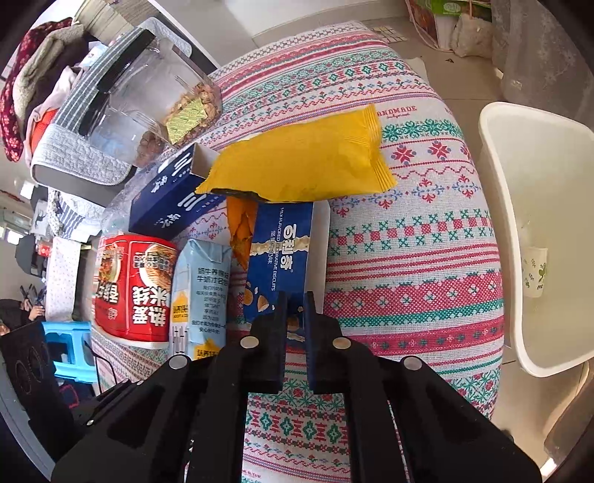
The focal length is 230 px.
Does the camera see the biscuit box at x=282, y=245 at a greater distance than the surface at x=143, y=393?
yes

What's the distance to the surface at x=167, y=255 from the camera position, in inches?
Roughly 6.3 in.

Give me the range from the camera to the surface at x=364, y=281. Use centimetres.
Somewhere near 13.5 cm.

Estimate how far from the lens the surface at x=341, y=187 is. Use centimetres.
Somewhere near 12.4 cm.

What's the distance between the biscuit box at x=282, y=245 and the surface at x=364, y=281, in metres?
Best guess: 0.054 m.

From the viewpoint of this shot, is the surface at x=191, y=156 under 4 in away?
no

